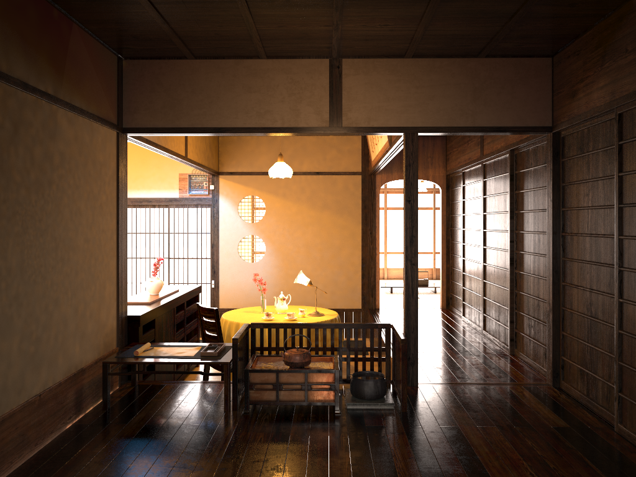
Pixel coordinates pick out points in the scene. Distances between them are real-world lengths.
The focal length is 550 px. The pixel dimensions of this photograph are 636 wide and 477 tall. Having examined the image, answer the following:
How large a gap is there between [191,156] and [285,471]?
4.54 meters

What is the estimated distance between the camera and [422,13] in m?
3.46

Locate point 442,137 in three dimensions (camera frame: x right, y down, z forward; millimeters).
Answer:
(1861, -1270, 8228)

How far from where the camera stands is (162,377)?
17.0 feet

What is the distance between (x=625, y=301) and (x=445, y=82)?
2.08m

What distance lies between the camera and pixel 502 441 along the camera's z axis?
10.7 ft

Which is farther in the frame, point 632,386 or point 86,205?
point 86,205

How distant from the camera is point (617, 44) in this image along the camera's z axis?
11.1 ft

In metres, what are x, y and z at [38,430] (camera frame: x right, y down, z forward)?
(-1.58, 1.18, 3.12)

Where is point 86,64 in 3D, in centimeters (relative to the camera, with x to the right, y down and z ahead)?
(-159, -108, 376)

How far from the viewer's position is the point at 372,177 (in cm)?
824

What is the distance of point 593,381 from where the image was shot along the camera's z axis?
3.81 metres

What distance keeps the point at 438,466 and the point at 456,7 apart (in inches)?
104

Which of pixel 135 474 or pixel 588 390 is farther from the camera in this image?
pixel 588 390

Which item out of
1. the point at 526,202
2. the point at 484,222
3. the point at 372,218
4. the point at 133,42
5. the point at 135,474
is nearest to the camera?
the point at 135,474

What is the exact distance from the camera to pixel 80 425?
3510mm

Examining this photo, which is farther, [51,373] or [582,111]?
[582,111]

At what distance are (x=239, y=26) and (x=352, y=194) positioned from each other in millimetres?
4768

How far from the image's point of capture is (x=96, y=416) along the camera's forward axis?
3665mm

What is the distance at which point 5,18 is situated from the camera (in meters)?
2.82

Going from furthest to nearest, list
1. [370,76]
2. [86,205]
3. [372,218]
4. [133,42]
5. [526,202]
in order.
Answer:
1. [372,218]
2. [526,202]
3. [370,76]
4. [133,42]
5. [86,205]

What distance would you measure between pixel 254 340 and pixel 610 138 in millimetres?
2919

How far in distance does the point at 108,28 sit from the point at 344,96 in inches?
70.0
